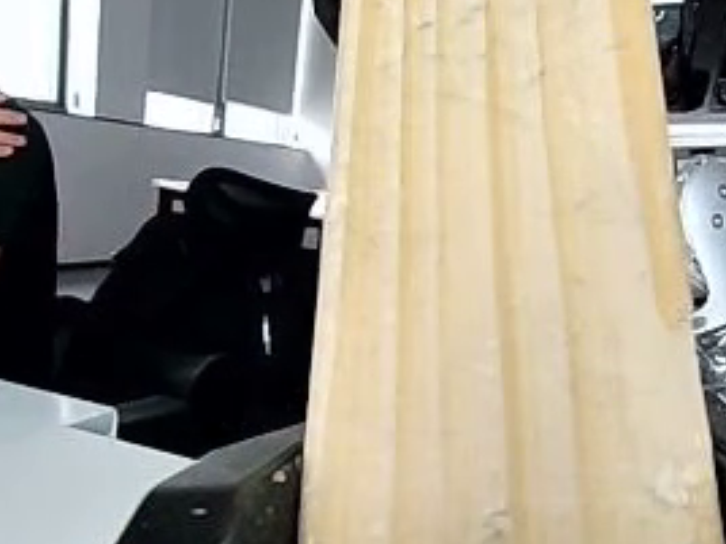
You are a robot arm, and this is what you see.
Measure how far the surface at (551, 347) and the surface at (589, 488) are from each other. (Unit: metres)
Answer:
0.014 metres
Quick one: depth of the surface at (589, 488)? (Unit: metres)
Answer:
0.066 metres
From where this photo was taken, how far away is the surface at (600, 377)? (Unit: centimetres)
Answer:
7.1 centimetres
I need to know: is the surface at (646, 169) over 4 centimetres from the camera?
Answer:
yes
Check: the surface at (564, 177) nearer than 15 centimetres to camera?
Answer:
yes
